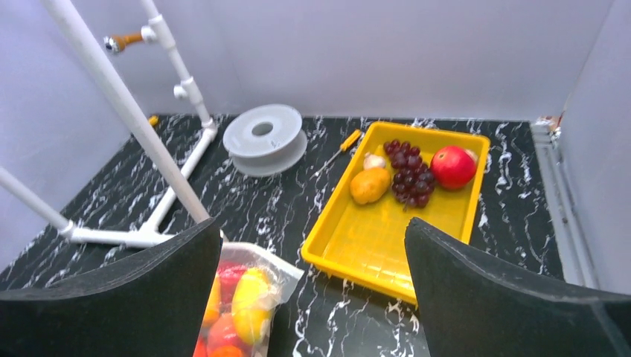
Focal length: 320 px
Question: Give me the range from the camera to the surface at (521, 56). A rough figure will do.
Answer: It's roughly 66 cm from the lens.

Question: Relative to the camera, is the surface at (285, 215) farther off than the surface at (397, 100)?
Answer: No

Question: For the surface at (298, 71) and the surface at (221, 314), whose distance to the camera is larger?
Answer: My answer is the surface at (298, 71).

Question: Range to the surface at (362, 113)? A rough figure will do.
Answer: Somewhere near 86 cm.

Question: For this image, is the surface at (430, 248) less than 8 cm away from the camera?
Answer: No

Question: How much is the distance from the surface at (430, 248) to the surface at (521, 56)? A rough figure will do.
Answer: I'd say 72 cm.

